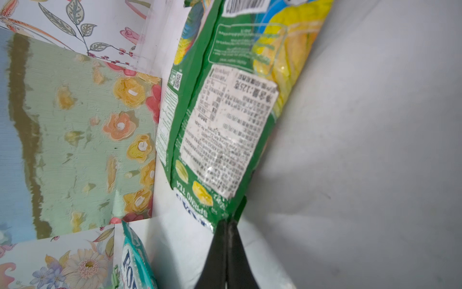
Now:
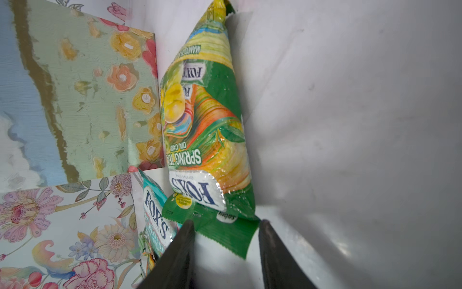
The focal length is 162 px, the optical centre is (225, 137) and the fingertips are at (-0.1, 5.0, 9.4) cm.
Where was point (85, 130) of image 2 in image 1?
[68, 184]
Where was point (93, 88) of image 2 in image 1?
[86, 138]
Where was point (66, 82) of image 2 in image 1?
[56, 133]
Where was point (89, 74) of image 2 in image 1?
[84, 124]
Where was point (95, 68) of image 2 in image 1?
[92, 116]
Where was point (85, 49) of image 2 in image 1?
[84, 97]
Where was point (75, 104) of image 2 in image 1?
[62, 156]
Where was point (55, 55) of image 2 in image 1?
[49, 104]
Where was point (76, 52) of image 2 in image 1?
[73, 101]
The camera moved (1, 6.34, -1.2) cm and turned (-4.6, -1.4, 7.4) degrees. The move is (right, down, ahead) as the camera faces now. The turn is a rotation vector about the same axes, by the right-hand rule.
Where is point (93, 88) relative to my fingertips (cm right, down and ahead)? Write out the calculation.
Match in image 1: (86, 138)
Lens distortion: small
Corrected for the turn = (86, 138) rotated by (4.6, 1.4, -7.4) degrees = (93, 142)
Shift in y = 142 − 88 = 54 px
Pixels from centre = 142 − 137 = 5 px
Depth = (focal length × move down − pixels from centre × move ahead) / shift = (162 × 6.34 − 5 × (-1.2)) / 54 = (1027.08 − (-6)) / 54 = 1033.08 / 54 = 19.1 cm
Right of the camera ≈ -15.5 cm
Down from the camera ≈ -5.3 cm
From the fingertips = (right, down, depth) − fingertips = (-15.5, -5.3, 19.1) − (-0.1, 5.0, 9.4) = (-15.4, -10.3, 9.7) cm
Between the fingers? no
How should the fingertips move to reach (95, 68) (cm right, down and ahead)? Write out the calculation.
Match in image 1: (92, 116)
Lens distortion: small
Corrected for the turn = (92, 116) rotated by (4.6, 1.4, -7.4) degrees = (95, 120)
Shift in y = 120 − 68 = 52 px
Pixels from centre = 120 − 137 = -17 px
Depth = (focal length × move down − pixels from centre × move ahead) / shift = (162 × 6.34 − (-17) × (-1.2)) / 52 = (1027.08 − 20.4) / 52 = 1006.68 / 52 = 19.4 cm
Right of the camera ≈ -15.5 cm
Down from the camera ≈ -7.7 cm
From the fingertips = (right, down, depth) − fingertips = (-15.5, -7.7, 19.4) − (-0.1, 5.0, 9.4) = (-15.4, -12.7, 10.0) cm
Between the fingers? no
